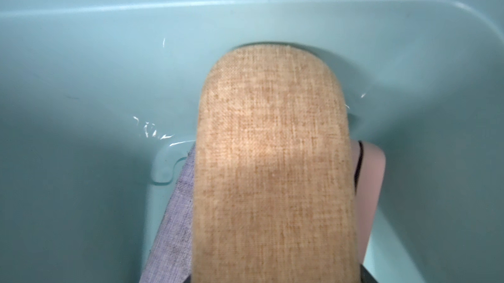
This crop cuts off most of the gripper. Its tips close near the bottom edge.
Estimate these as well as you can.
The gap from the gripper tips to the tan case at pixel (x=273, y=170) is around 5.1 centimetres.
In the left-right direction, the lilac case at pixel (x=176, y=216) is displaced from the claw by 7.2 centimetres to the left.
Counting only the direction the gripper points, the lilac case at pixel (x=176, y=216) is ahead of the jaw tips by 4.8 centimetres.
